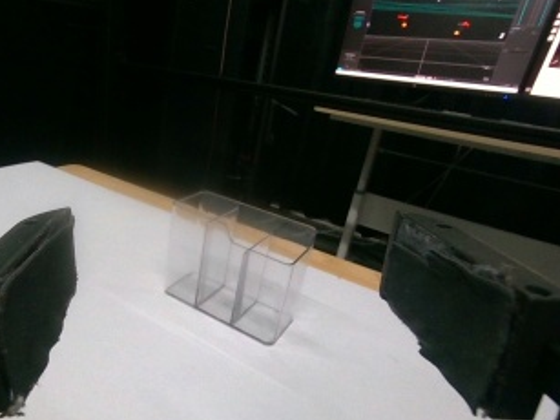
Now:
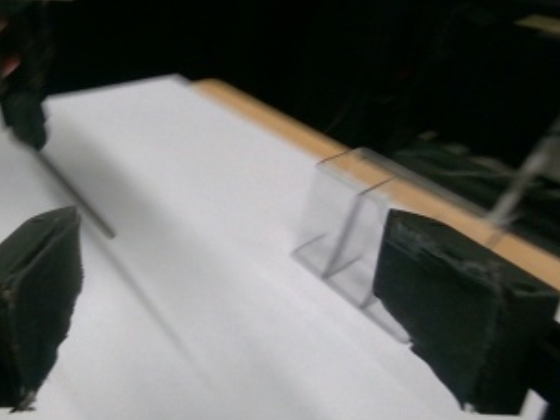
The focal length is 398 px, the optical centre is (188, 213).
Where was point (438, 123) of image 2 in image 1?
[280, 193]
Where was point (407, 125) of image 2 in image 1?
[256, 196]
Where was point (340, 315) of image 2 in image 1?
[214, 334]
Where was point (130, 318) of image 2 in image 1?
hidden
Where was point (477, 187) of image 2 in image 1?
[320, 241]
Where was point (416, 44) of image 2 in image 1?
[249, 131]
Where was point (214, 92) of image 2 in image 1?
[79, 172]
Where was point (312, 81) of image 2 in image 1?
[171, 165]
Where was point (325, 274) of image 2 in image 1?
[195, 304]
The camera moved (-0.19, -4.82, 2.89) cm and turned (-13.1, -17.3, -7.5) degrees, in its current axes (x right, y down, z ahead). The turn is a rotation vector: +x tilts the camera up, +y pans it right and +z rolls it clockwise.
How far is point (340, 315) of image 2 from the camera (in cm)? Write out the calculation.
Match in image 1: (214, 334)
Lens distortion: small
Without the rotation = (214, 334) rotated by (13.1, 17.3, 7.5) degrees = (326, 254)
Disparity in y = 254 − 315 = -61 px
Pixels from centre = 254 − 213 = 41 px
Depth = (focal length × move down − pixels from centre × move ahead) ÷ disparity = (398 × (-4.82) − 41 × 2.89) ÷ (-61) = (-1918.36 − 118.49) ÷ (-61) = -2036.85 ÷ (-61) = 33.4 cm
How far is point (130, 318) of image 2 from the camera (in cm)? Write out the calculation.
Match in image 1: hidden, so can't triangulate
Depth ≈ 31.5 cm
